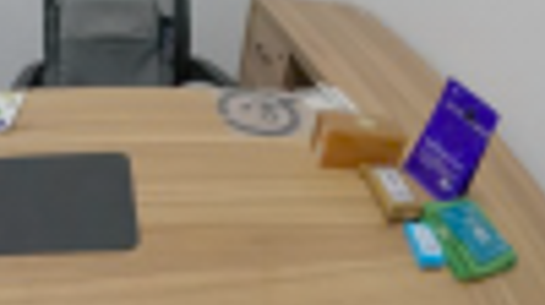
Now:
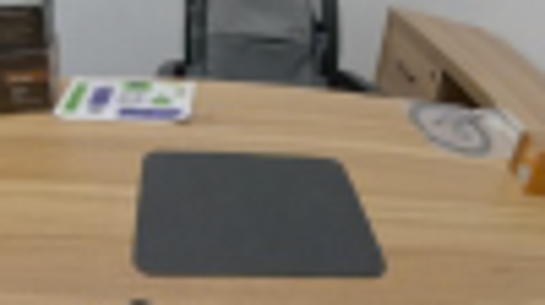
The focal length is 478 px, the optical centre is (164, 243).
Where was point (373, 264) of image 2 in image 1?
[129, 239]
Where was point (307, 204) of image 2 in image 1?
[86, 194]
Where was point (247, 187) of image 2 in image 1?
[41, 184]
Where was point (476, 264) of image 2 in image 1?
[234, 235]
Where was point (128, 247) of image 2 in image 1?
out of view
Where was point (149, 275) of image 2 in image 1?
out of view
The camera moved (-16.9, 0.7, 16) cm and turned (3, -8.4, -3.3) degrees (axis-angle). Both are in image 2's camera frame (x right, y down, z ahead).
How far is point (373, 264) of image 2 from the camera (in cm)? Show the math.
Match in image 1: (129, 239)
Lens distortion: too large to triangulate
Estimated depth ≈ 45.2 cm
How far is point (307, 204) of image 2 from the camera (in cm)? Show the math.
Match in image 1: (86, 194)
Lens distortion: too large to triangulate
Estimated depth ≈ 52.0 cm
